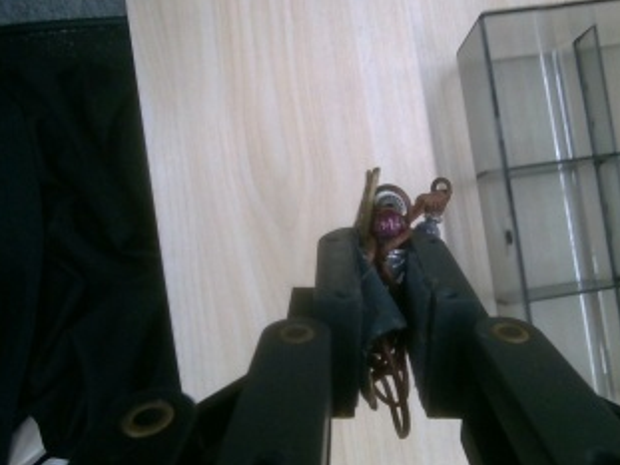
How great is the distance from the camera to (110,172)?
1.022 feet

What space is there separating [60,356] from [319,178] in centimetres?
21.3

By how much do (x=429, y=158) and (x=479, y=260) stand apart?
5.6cm

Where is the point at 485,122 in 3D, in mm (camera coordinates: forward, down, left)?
(201, -52, -84)

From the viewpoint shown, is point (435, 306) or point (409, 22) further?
point (409, 22)

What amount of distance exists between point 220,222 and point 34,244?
0.531 feet

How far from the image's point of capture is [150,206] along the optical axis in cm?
31.7

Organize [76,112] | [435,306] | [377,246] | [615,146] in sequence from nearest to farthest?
[435,306], [377,246], [615,146], [76,112]

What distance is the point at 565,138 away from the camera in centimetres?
21.0

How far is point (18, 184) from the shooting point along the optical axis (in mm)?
300

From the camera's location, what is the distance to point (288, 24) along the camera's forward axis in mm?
212

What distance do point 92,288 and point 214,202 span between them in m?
0.145

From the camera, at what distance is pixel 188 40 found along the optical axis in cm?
21.3

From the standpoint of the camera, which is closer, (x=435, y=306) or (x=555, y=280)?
(x=435, y=306)

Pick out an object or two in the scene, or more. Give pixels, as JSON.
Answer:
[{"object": "clear smoky plastic box", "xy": [615, 184]}]

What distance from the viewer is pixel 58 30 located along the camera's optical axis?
334 millimetres

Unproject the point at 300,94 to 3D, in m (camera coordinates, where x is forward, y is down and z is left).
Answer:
(0.212, -0.067, 0.005)

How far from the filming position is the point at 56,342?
0.291 meters
